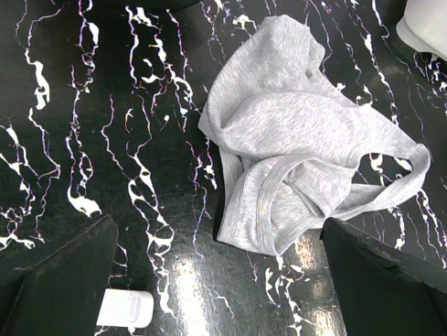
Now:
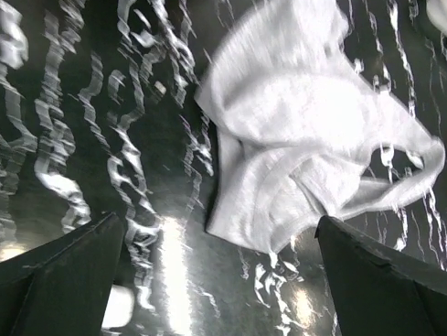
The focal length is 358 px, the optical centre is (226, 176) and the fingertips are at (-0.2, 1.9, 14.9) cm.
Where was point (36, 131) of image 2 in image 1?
[59, 160]
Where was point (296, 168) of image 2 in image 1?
[289, 173]
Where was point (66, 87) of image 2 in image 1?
[86, 123]
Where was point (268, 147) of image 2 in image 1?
[263, 158]
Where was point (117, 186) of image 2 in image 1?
[133, 203]
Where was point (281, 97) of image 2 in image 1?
[269, 113]
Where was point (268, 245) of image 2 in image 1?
[273, 248]
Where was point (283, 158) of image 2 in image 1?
[277, 165]
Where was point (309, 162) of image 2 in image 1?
[301, 168]
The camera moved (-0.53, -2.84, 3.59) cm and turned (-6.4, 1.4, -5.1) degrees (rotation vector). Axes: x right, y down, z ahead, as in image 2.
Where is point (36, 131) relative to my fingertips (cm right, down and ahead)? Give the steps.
Same point in image 1: (59, 160)
Lens distortion: small
Without the rotation = (59, 160) rotated by (6.4, -1.4, 5.1) degrees = (50, 104)
Shift in y = 104 - 131 = -27 px
Pixels from centre = 104 - 176 = -72 px
Depth = (focal length * move down - pixels from centre * move ahead) / shift = (358 * (-2.84) - (-72) * 3.59) / (-27) = (-1016.72 - (-258.48)) / (-27) = -758.24 / (-27) = 28.1 cm
Right of the camera = (x - centre x) * depth / focal length = (36 - 226) * 28.1 / 358 = -14.9 cm
Down from the camera = (y - centre y) * depth / focal length = (131 - 176) * 28.1 / 358 = -3.5 cm
From the fingertips = (right, down, depth) - fingertips = (-14.9, -3.5, 28.1) - (-0.2, 1.9, 14.9) = (-14.7, -5.4, 13.2) cm
If I closed now, would that point be between the fingertips? no
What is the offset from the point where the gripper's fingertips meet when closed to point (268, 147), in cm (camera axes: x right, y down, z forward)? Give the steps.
Same point in image 1: (263, 158)
Lens distortion: small
Without the rotation = (263, 158) rotated by (6.4, -1.4, 5.1) degrees = (258, 121)
Shift in y = 121 - 147 = -26 px
Pixels from centre = 121 - 176 = -55 px
Depth = (focal length * move down - pixels from centre * move ahead) / shift = (358 * (-2.84) - (-55) * 3.59) / (-26) = (-1016.72 - (-197.45)) / (-26) = -819.27 / (-26) = 31.5 cm
Right of the camera = (x - centre x) * depth / focal length = (268 - 226) * 31.5 / 358 = 3.7 cm
Down from the camera = (y - centre y) * depth / focal length = (147 - 176) * 31.5 / 358 = -2.6 cm
From the fingertips = (right, down, depth) - fingertips = (3.7, -2.6, 31.5) - (-0.2, 1.9, 14.9) = (3.9, -4.5, 16.6) cm
If I closed now, would that point be between the fingertips? no
